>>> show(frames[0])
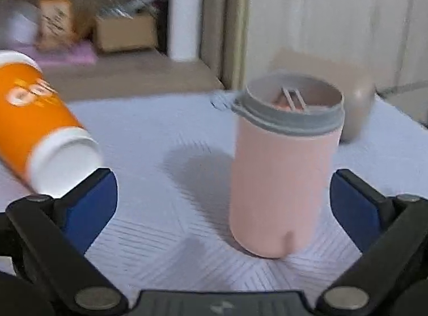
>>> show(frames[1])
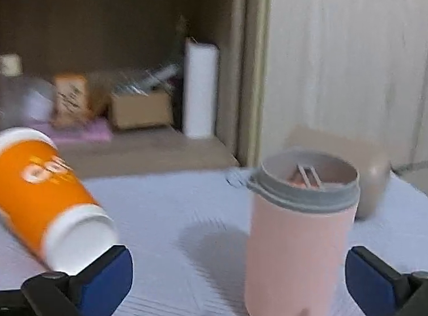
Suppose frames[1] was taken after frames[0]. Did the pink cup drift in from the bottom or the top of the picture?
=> the top
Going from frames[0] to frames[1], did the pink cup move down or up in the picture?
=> down
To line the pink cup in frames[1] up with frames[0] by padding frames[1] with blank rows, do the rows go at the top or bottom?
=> bottom
